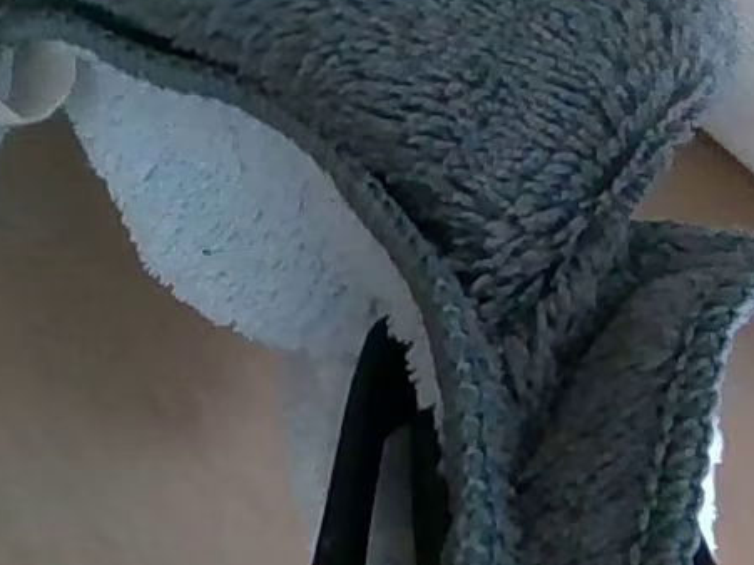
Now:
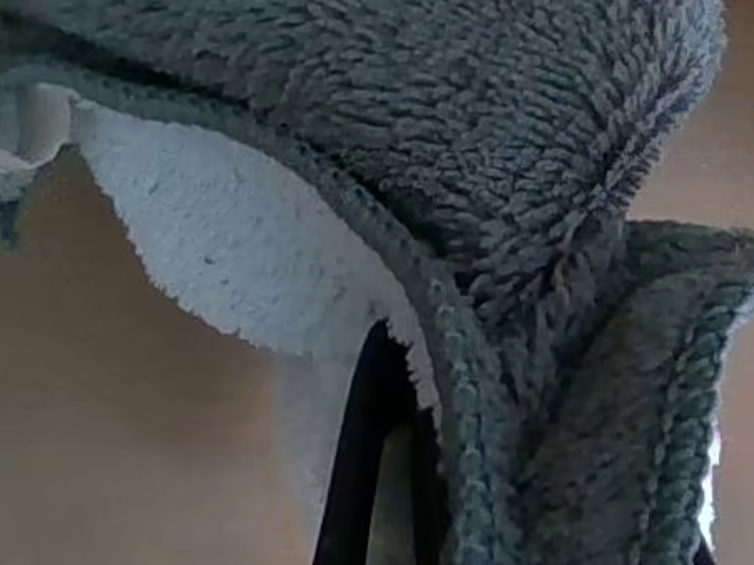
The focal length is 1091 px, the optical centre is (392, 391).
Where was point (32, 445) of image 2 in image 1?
out of view
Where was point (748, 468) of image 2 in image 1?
out of view
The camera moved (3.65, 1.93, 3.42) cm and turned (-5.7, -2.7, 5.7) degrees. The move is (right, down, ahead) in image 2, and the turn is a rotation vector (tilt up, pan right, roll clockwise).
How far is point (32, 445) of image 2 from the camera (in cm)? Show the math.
In image 1: out of view, so can't triangulate
Depth ≈ 22.7 cm
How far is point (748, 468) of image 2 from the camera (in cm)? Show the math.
In image 1: out of view, so can't triangulate
Depth ≈ 32.3 cm
